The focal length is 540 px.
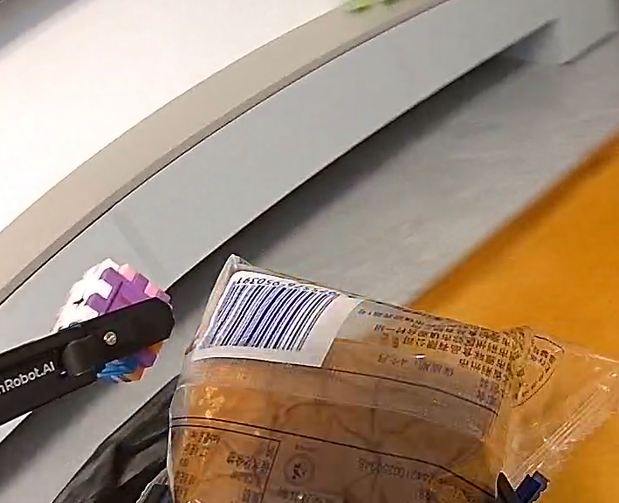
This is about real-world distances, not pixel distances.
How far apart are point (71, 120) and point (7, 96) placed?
0.472ft

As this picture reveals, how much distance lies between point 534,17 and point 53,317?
1.32 metres

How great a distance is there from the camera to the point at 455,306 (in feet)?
0.81

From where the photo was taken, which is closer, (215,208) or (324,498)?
(324,498)

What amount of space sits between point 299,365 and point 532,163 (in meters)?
1.11

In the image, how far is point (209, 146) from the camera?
0.87 meters

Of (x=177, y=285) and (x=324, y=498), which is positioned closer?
(x=324, y=498)

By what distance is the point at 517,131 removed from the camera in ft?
3.95

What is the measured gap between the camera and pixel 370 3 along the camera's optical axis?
112.8cm

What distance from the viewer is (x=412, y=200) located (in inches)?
44.13

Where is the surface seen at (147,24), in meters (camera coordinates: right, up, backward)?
(-0.324, 0.474, -0.996)

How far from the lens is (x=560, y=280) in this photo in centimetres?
23.5

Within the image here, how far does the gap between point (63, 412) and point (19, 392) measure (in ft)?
3.45

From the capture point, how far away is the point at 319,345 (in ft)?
0.37

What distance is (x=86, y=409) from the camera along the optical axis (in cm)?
100.2

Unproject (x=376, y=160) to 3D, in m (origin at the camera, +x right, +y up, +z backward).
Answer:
(0.162, 0.227, -1.306)

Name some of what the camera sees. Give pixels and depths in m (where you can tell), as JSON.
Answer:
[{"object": "cube", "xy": [124, 291], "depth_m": 0.210}, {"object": "bin", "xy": [119, 490], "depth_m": 0.577}, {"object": "clear bread bag", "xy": [353, 490]}]

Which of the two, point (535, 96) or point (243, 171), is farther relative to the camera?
point (535, 96)
